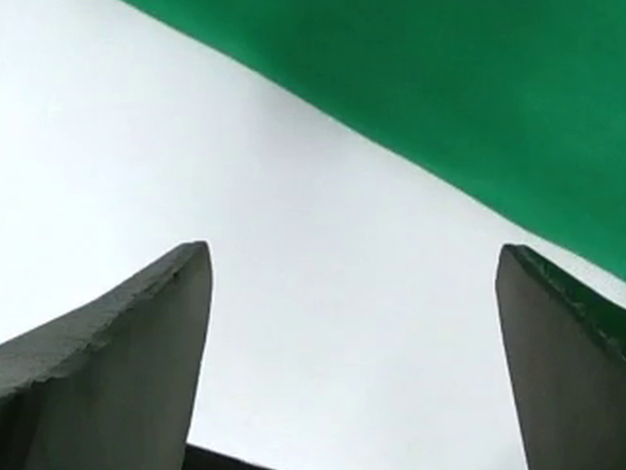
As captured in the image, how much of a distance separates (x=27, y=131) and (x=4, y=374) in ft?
0.55

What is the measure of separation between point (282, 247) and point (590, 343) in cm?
15.6

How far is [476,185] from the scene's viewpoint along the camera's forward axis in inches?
8.71

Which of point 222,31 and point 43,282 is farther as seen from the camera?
point 43,282

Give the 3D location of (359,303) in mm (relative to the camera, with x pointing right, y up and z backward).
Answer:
(16, -23, -258)

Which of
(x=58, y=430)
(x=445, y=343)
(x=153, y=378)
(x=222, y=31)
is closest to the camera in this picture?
(x=58, y=430)

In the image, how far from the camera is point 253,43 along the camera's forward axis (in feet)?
0.66

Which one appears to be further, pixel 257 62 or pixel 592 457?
pixel 257 62

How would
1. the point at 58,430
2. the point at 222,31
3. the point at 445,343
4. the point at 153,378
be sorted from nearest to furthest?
the point at 58,430 → the point at 153,378 → the point at 222,31 → the point at 445,343

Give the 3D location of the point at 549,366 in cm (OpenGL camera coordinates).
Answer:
(3.7, -2.1, -12.0)

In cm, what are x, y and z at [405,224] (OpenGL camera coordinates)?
(2.8, 0.3, -23.5)

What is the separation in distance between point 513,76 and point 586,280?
0.07m

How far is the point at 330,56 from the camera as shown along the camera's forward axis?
20.2 cm

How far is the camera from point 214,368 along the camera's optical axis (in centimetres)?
28.8

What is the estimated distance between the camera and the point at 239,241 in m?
0.25

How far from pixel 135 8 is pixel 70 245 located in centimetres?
9.2

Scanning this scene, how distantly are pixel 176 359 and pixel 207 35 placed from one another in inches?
4.01

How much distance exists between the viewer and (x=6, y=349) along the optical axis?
95 millimetres

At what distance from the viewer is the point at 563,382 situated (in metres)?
0.11

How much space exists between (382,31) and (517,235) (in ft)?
0.26

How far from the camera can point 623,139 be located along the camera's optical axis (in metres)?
0.20

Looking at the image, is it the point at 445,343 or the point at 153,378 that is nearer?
the point at 153,378

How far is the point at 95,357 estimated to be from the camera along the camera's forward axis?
9.2 cm
